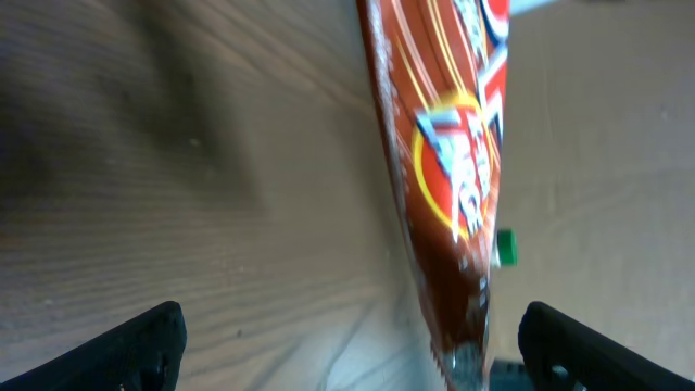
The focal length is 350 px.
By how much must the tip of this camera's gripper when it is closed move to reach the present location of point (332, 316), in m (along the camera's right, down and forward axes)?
(-0.014, 0.066, 0.197)

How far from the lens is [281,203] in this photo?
252 millimetres

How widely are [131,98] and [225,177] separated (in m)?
0.06

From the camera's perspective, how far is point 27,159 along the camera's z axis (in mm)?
130

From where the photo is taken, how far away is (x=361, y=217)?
35.3 cm

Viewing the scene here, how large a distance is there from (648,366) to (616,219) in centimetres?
84.3

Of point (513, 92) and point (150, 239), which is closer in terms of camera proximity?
point (150, 239)

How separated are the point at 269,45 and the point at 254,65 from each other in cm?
2.7

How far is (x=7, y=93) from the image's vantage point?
127mm

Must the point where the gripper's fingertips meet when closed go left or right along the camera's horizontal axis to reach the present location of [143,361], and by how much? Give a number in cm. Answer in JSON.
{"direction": "left", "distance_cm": 4.7}

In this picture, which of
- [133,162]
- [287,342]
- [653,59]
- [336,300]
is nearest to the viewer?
[133,162]

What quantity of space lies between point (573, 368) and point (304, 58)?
11.08 inches

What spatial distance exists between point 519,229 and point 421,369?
1.671 ft

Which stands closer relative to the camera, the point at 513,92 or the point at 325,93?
the point at 325,93

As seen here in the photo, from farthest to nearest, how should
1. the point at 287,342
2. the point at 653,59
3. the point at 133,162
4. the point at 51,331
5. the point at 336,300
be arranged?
the point at 653,59
the point at 336,300
the point at 287,342
the point at 133,162
the point at 51,331

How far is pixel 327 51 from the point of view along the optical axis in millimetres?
328

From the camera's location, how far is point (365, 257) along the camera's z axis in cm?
35.1

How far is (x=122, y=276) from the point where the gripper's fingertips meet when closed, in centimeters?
11.6

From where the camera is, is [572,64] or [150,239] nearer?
[150,239]

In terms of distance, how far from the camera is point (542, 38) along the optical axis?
30.93 inches

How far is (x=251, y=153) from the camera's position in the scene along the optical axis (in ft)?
0.76

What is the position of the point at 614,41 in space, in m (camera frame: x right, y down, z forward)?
(0.542, -0.317, 0.718)

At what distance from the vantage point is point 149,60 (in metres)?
0.17

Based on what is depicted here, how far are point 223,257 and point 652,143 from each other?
2.788 ft

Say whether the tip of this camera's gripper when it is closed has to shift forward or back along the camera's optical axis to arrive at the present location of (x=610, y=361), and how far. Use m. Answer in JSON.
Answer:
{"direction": "back", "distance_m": 0.032}

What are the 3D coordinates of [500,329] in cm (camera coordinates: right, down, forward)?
(36.5, 32.7, 85.6)

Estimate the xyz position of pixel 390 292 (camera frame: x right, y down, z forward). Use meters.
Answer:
(0.044, 0.108, 0.393)
